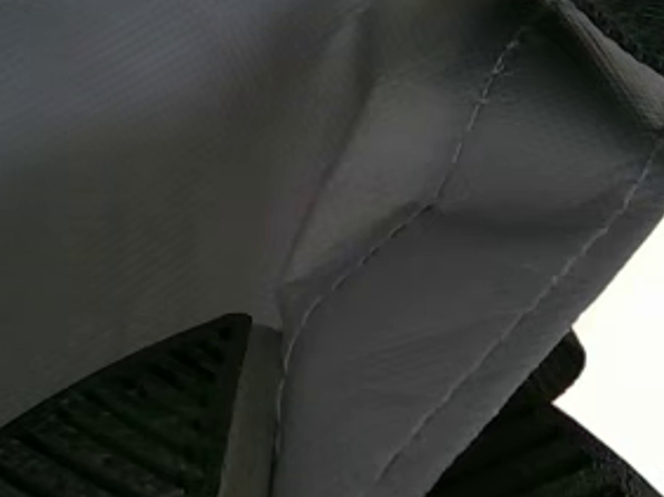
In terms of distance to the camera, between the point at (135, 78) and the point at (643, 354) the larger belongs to the point at (643, 354).
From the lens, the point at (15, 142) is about 25cm away.
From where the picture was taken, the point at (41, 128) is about 25cm away.
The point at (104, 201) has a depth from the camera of 25cm.
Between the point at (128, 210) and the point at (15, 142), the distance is 3cm.
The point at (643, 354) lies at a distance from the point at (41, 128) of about 27cm.
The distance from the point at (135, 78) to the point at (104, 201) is 4cm.
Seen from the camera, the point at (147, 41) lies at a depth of 27cm.
